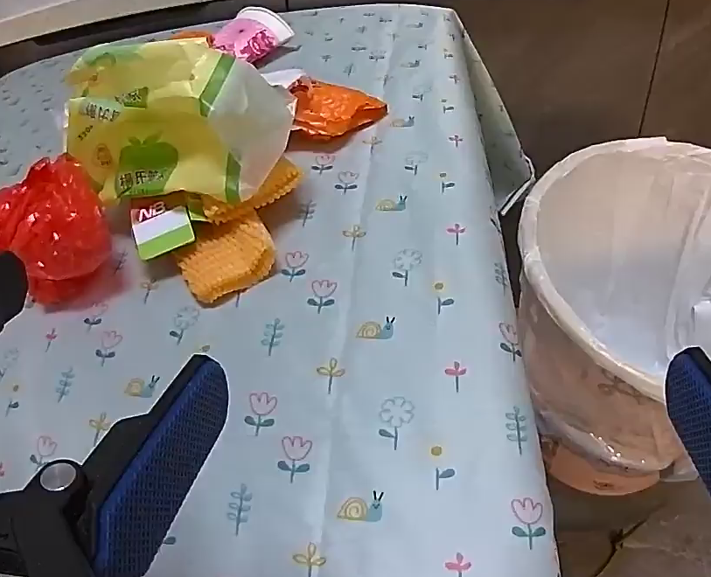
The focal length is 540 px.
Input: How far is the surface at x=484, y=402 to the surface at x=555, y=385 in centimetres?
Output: 12
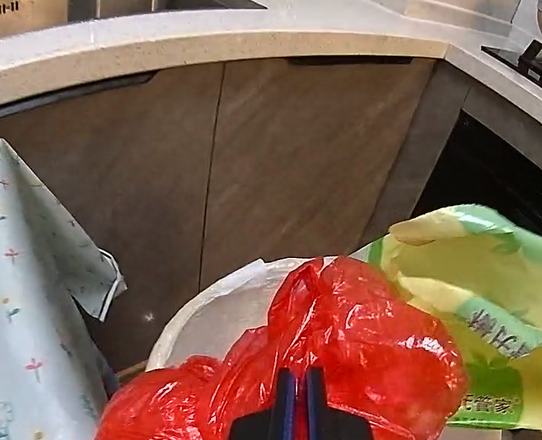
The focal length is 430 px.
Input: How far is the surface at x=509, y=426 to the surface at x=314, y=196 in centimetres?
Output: 75
